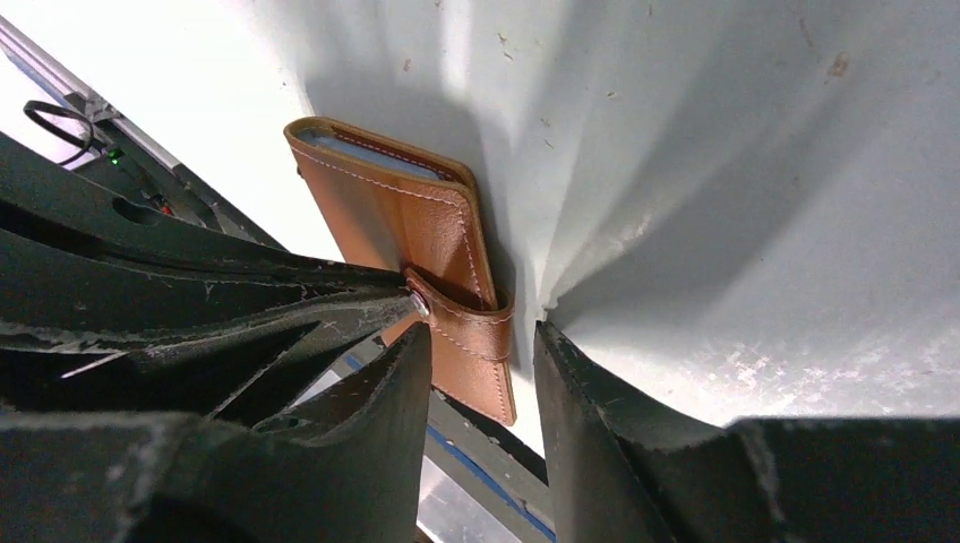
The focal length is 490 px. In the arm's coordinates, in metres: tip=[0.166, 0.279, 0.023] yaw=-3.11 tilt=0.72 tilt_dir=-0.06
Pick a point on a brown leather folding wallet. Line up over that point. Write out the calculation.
Brown leather folding wallet: at (394, 192)
Spot straight below the gripper: (482, 329)
Gap right in the picture ≈ -0.028 m
Gap up in the picture ≈ 0.040 m
Picture right, in the arm's axes = (cos(yaw), sin(yaw)) = (cos(-3.11), sin(-3.11)) = (-1.000, -0.032)
Picture up, in the arm's axes = (-sin(yaw), cos(yaw)) = (0.032, -1.000)
Move = gap right · picture right + gap up · picture up = -0.028 · (-1.000, -0.032) + 0.040 · (0.032, -1.000) = (0.029, -0.039) m
Target = tip + move = (0.166, 0.279) + (0.029, -0.039) = (0.195, 0.240) m
Distance to move = √(0.029² + (-0.039)²) = 0.049 m
Lined up already (within 0.02 m)? 0.049 ≥ 0.02, so no
